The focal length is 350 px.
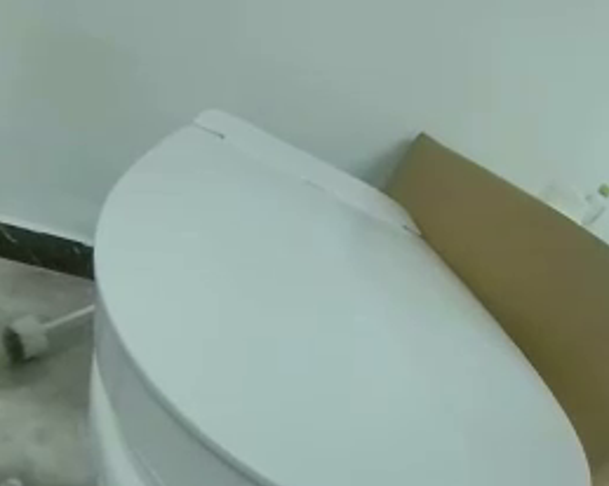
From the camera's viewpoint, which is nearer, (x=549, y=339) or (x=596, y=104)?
(x=549, y=339)

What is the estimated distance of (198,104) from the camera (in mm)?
807

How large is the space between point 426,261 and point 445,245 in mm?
138

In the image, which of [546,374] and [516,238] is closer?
[546,374]

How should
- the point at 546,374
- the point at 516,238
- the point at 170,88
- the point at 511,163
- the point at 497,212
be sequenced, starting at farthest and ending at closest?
the point at 511,163 → the point at 170,88 → the point at 497,212 → the point at 516,238 → the point at 546,374

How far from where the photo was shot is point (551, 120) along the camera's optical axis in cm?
86.7

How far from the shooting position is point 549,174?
3.068 ft

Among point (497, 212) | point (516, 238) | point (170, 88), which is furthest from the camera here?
point (170, 88)

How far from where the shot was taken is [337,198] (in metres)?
0.503

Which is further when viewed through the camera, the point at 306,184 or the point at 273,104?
the point at 273,104

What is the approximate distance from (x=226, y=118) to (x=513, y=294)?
0.509 meters

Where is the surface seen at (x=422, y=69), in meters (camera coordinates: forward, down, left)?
(0.810, -0.409, -0.239)

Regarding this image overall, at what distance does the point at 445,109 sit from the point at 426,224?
0.374 meters

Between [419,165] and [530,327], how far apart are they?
19.95 inches

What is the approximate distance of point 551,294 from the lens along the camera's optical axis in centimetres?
34.6

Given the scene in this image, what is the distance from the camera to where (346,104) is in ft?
2.738

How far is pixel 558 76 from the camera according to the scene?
0.815 metres

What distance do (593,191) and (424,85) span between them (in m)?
0.678

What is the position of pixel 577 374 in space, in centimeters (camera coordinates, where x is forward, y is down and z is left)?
(27.2, 11.7, -27.1)

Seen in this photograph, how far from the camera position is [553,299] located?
0.340 metres

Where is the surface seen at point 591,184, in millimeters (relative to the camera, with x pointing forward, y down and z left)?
(953, -262, -876)

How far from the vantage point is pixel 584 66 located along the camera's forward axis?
2.630ft

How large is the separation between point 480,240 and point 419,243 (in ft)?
0.320
